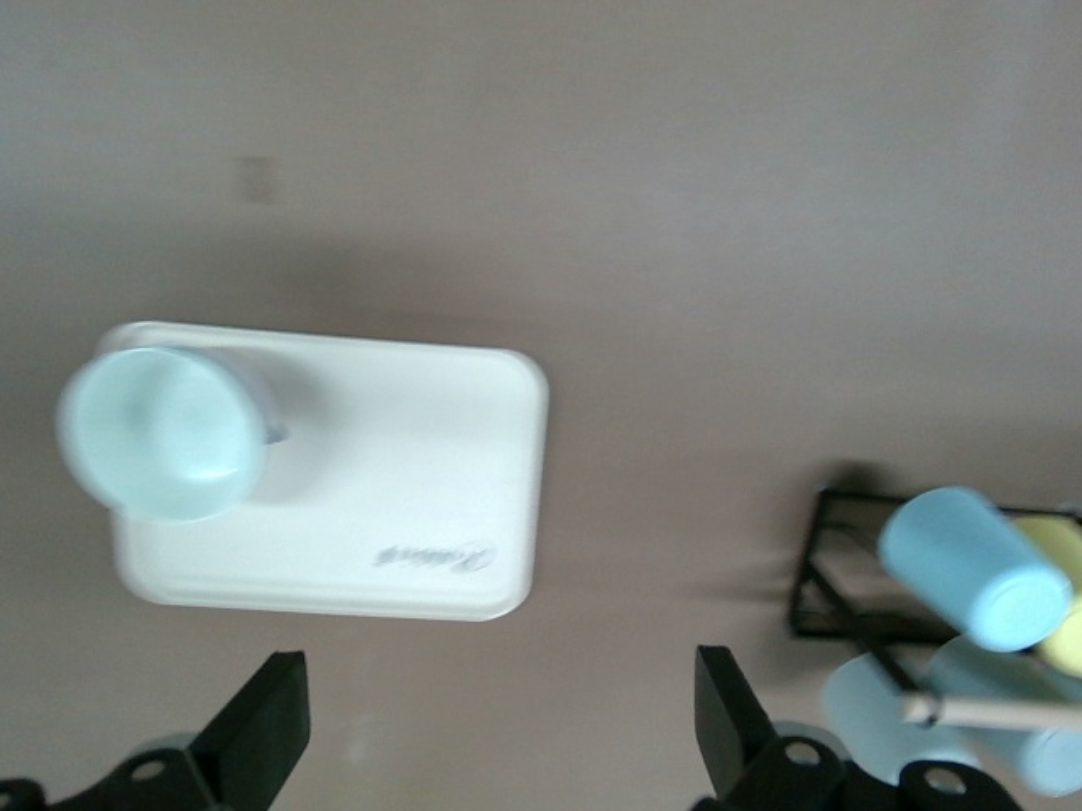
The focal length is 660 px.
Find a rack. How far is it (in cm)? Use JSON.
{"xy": [829, 583], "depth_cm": 49.1}
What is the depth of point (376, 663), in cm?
54.4
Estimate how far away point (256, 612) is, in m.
0.525
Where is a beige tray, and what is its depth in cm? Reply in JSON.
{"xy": [374, 543], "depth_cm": 51.1}
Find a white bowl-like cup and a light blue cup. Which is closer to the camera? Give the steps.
White bowl-like cup: at (161, 431), depth: about 45.9 cm
Light blue cup: at (972, 566), depth: about 37.2 cm
Compare the depths: 37.2 < 45.9
Answer: light blue cup
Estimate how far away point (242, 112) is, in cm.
42.2
